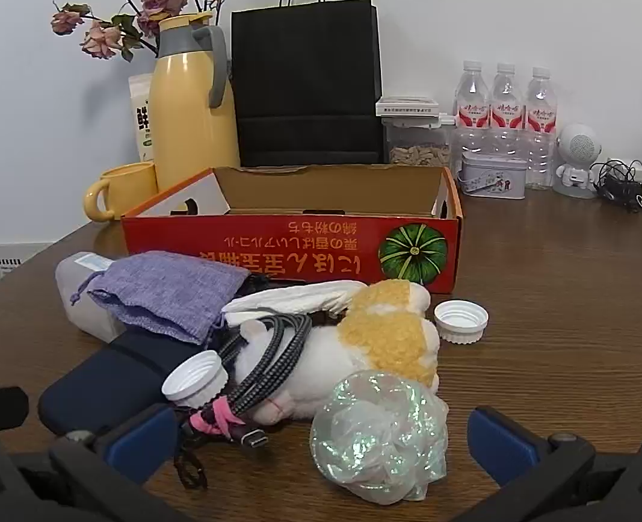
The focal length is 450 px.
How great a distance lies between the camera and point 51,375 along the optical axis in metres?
0.302

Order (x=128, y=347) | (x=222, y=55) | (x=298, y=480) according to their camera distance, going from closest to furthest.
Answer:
1. (x=298, y=480)
2. (x=128, y=347)
3. (x=222, y=55)

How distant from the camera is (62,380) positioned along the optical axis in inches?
10.07

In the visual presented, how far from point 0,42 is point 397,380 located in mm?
1378

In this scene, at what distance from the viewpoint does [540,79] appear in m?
0.692

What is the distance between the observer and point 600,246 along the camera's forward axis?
0.496 m

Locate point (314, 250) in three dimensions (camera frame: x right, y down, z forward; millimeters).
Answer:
(-6, -10, 397)

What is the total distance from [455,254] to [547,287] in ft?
0.378

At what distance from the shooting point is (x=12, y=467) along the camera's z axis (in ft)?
0.200

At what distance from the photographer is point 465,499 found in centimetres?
19.3

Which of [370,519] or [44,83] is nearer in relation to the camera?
[370,519]

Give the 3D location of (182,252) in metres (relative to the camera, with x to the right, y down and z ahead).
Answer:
(-0.136, -0.010, 0.425)

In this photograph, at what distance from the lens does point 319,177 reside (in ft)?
1.980

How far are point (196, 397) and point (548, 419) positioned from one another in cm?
21.5

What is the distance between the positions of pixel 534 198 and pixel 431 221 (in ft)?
1.419

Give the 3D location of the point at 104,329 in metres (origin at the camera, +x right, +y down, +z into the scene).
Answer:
(-0.174, 0.052, 0.327)

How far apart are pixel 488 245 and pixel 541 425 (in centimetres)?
29.7

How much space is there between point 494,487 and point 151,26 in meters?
0.772

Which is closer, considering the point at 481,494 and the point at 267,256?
the point at 481,494

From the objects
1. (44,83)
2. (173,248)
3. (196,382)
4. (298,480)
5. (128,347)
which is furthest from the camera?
(44,83)

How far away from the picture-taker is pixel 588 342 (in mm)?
310

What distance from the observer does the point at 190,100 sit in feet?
2.042

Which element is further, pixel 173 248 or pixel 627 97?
pixel 627 97
